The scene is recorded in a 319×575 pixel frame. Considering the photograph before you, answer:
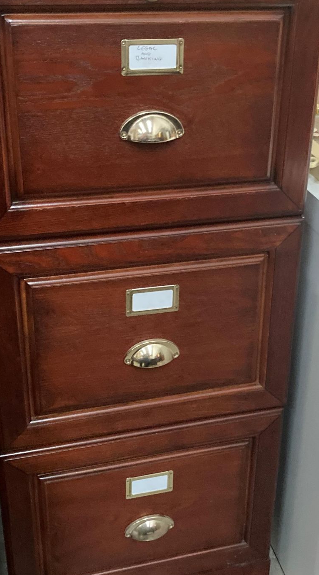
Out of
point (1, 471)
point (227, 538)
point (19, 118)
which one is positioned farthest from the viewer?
point (227, 538)

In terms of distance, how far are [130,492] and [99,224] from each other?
18.7 inches

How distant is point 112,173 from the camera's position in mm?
839

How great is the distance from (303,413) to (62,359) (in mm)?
469

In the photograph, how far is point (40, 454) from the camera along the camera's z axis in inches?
39.0

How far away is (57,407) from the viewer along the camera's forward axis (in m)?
0.97

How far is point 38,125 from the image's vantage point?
79 cm

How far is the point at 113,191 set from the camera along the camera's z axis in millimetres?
854

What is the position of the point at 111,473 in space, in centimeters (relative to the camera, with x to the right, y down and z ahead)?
(-8, 30, 106)

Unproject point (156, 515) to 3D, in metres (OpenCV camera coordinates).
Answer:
(-0.01, 0.39, 1.12)

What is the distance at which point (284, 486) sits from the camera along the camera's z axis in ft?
4.20

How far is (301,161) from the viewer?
917 millimetres

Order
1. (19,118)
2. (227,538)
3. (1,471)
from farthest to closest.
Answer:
(227,538), (1,471), (19,118)

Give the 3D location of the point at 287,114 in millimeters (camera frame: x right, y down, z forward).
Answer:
(169, -229, 883)

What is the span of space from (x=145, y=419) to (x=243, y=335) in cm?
20

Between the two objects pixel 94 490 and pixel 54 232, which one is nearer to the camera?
pixel 54 232

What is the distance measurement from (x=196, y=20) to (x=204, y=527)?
2.74 ft

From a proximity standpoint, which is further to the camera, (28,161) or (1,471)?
(1,471)

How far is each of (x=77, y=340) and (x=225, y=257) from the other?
0.24m

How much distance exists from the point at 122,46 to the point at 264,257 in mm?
366

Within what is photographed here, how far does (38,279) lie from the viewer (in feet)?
2.87

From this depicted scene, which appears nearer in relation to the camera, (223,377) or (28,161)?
(28,161)

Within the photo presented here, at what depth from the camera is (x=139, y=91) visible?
81 cm
